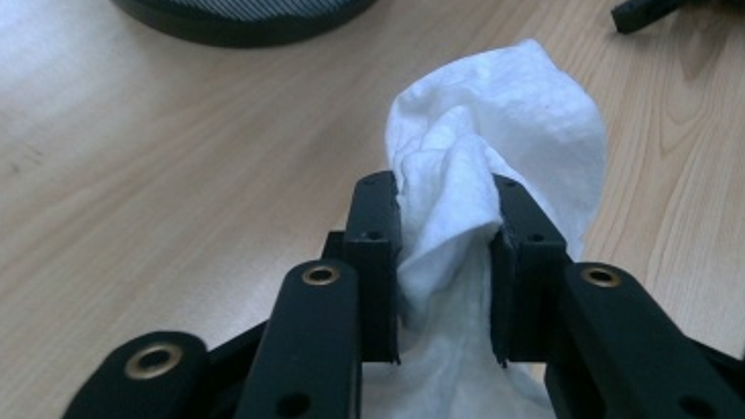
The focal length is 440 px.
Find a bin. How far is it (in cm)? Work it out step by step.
Pixel: (241, 5)
Endpoints: (125, 11), (363, 11)
Size in pixels = 363 - 125 = 238 px
Real size ~ 13.1 cm
Distance from the camera = focal length * real size / size in pixels = 440 * 13.1 / 238 = 24.2 cm
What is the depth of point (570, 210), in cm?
13.4
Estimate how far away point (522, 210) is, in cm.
9.2
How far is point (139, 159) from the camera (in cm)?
20.8
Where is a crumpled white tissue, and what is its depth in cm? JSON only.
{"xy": [495, 167], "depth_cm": 11.4}
